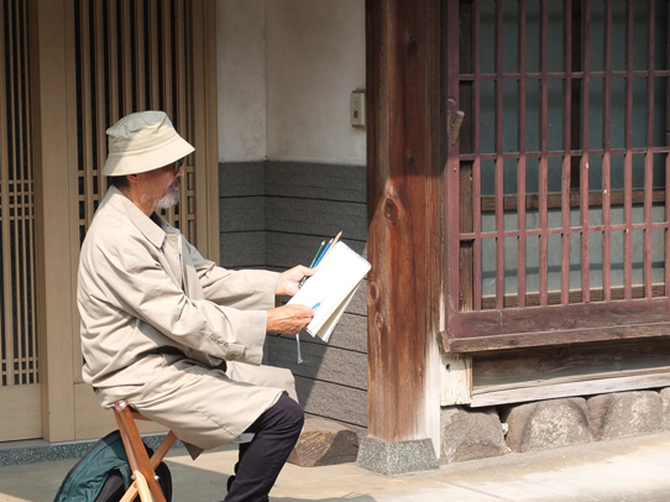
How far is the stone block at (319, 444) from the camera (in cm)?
729.3
